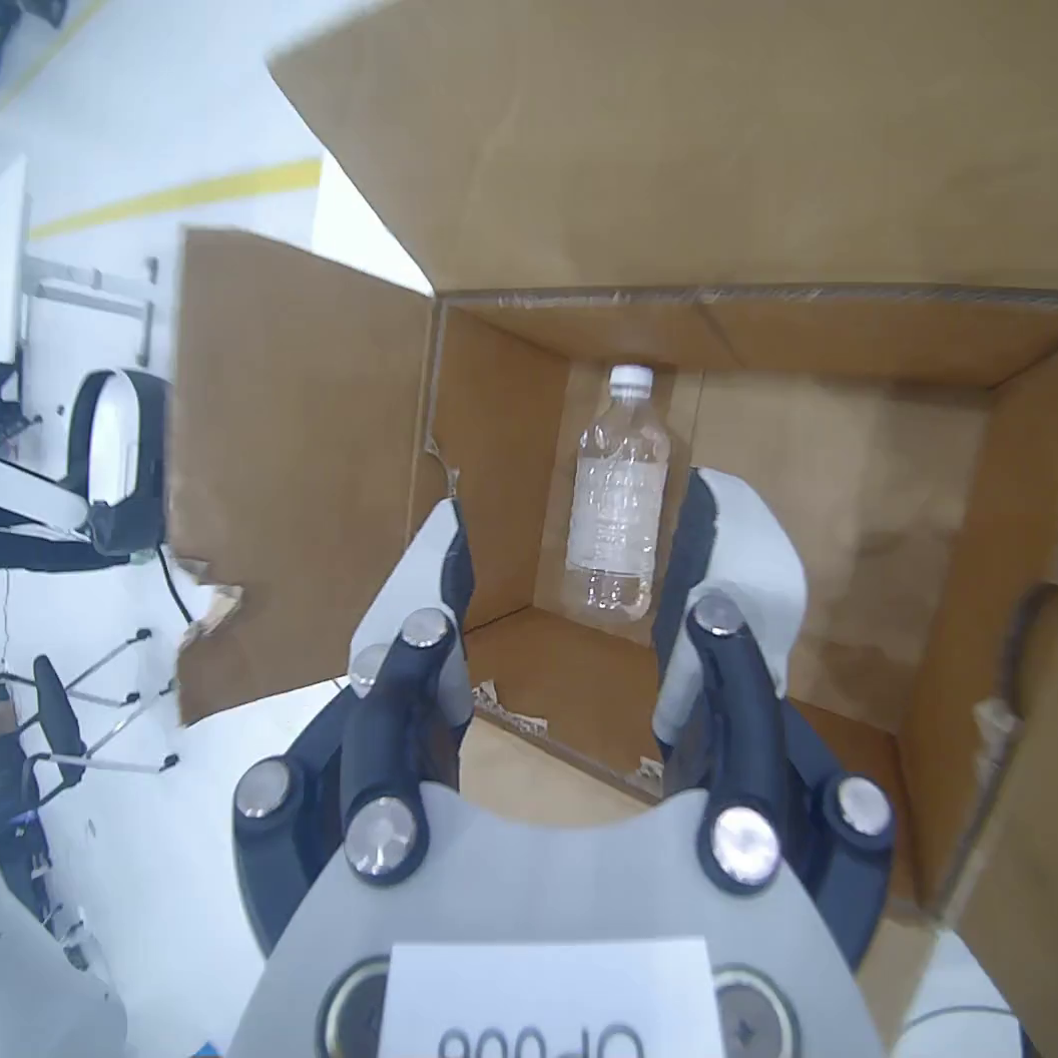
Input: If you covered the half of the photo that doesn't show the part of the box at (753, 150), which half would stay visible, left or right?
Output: right
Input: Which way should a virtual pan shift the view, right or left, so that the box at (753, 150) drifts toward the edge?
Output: left
